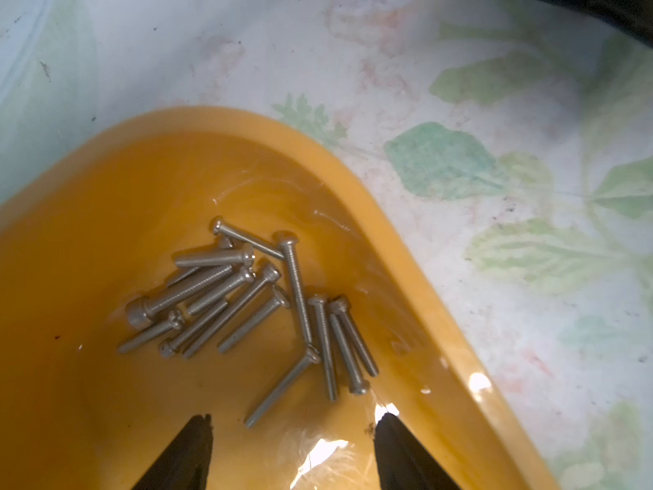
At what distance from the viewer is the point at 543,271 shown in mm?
126

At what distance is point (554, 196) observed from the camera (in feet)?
0.420

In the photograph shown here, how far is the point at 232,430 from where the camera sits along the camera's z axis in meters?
0.113

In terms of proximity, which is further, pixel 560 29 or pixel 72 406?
pixel 560 29

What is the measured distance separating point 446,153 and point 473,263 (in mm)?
45

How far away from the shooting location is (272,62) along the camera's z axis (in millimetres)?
124

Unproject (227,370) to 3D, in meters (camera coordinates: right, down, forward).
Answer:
(-0.044, 0.052, 0.114)

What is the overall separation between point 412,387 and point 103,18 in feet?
0.681

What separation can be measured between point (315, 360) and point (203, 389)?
5.1cm

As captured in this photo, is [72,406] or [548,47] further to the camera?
[548,47]

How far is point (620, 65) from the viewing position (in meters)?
0.132

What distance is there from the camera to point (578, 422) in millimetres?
124

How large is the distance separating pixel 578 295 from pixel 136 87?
0.687 feet

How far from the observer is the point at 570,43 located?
131 mm

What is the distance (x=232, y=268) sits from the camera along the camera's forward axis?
0.378ft

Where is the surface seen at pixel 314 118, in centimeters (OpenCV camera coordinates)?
(-0.7, -5.1, 12.4)

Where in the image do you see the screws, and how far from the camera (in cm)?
(256,320), 11.6 cm
